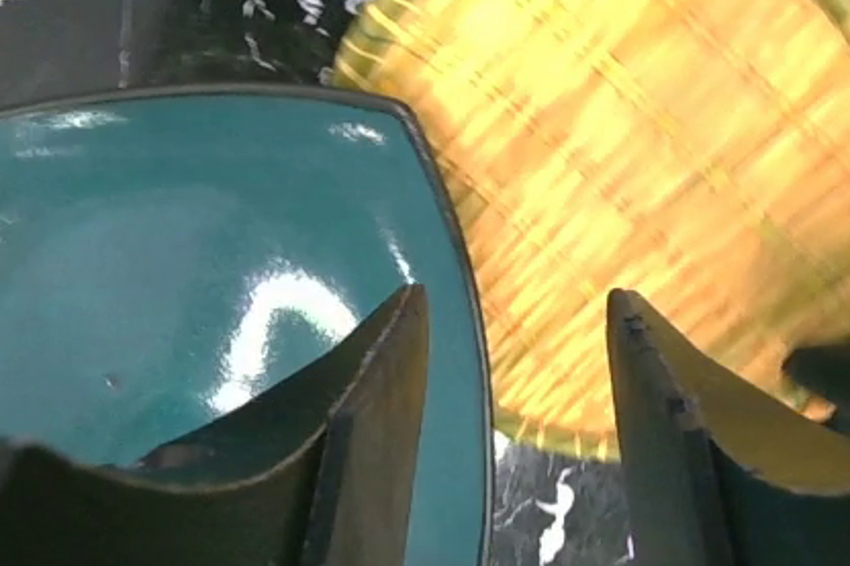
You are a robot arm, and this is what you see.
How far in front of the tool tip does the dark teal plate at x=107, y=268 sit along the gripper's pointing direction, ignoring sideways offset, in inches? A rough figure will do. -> approx. 2 inches
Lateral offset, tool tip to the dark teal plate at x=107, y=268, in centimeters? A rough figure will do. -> left by 12 centimeters
